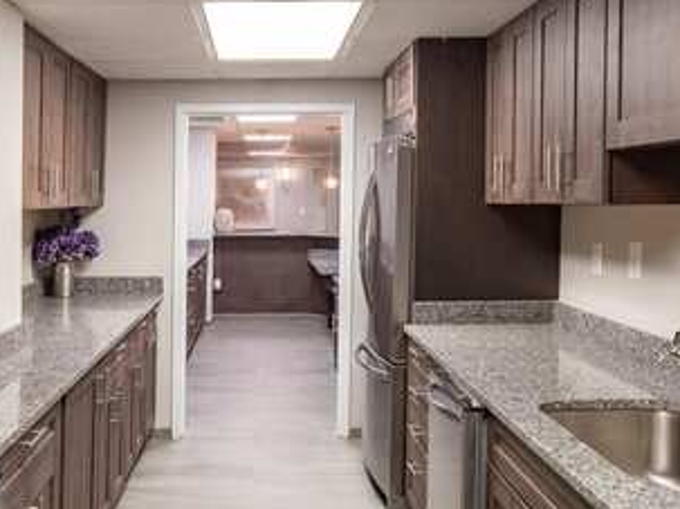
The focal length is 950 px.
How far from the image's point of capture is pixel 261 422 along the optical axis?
6187 mm

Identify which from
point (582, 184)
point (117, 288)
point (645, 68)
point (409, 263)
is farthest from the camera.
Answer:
point (117, 288)

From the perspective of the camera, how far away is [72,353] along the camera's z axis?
11.4 ft

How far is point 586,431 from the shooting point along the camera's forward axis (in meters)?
2.70

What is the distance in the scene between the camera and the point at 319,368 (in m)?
8.26

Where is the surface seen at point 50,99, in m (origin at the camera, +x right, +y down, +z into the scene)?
(-1.33, -0.71, 4.26)

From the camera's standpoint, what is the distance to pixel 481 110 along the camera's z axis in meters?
4.46

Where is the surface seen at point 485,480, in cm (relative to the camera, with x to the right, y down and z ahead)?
(42, 67, 283)

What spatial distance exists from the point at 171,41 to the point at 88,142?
111cm

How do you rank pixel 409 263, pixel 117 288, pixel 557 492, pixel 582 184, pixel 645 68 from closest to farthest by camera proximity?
1. pixel 557 492
2. pixel 645 68
3. pixel 582 184
4. pixel 409 263
5. pixel 117 288

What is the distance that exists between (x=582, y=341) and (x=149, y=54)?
2.47 metres

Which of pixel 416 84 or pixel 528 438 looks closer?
pixel 528 438

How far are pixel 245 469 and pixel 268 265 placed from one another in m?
7.34

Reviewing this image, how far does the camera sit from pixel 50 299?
17.3ft

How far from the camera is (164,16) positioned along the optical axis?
3.73 m

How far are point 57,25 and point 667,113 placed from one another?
2.51 meters

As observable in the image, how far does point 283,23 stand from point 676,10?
6.52 ft

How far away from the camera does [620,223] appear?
3719mm

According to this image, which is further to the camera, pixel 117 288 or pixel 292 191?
pixel 292 191

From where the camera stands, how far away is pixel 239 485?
15.6 feet

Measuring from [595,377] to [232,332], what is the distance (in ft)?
25.1

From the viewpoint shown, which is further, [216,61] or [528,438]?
[216,61]

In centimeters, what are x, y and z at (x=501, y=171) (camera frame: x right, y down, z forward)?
(69, -36, 417)
